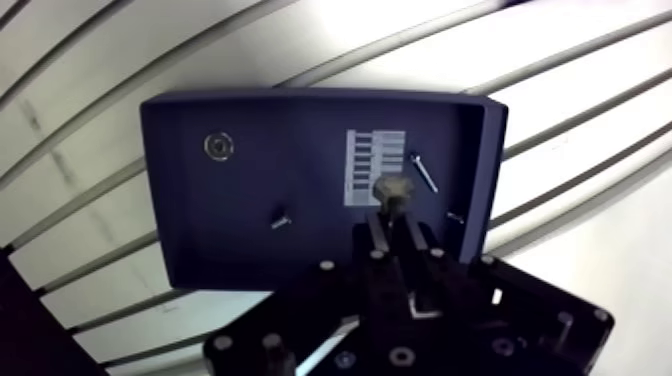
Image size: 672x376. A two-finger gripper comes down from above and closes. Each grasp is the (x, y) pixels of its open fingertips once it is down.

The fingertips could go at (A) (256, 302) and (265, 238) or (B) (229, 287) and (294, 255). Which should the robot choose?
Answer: A

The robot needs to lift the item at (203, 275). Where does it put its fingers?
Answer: [[132, 140], [195, 138]]

